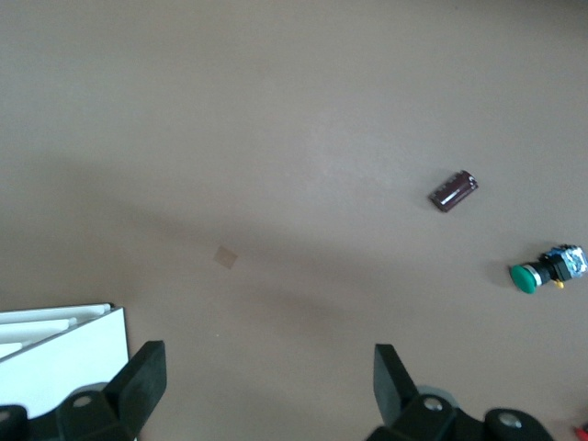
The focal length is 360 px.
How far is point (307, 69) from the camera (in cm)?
47.6
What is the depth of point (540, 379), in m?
0.47
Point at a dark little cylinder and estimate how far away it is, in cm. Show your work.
Location: (460, 186)
Endpoints: (435, 205), (471, 176)
Apparent size = sqrt((471 - 435)**2 + (205 - 176)**2) = 46 px
Real size ~ 5.6 cm
Depth = focal length * real size / apparent size = 360 * 5.6 / 46 = 43.8 cm
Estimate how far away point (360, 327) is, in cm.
49.0
